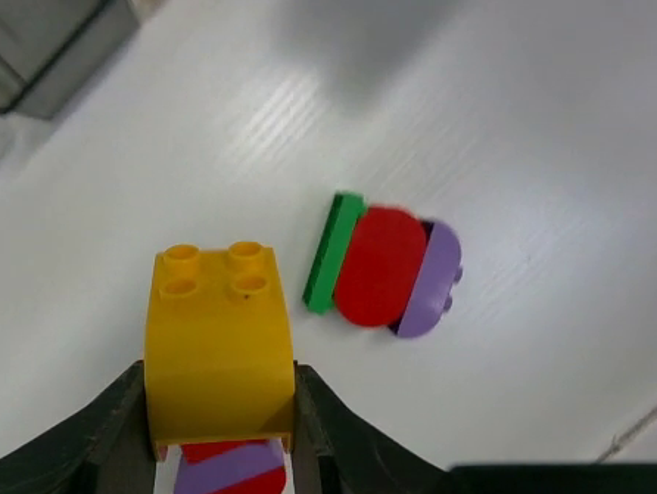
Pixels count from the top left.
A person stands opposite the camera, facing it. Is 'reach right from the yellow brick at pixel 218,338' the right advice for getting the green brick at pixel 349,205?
no
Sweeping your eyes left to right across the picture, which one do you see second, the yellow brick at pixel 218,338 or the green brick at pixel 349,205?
the green brick
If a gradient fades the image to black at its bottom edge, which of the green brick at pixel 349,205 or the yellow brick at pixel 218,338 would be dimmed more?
the yellow brick
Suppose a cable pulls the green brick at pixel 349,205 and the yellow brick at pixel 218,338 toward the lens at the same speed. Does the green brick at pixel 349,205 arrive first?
no
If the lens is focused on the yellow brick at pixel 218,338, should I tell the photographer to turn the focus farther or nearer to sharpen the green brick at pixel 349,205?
farther
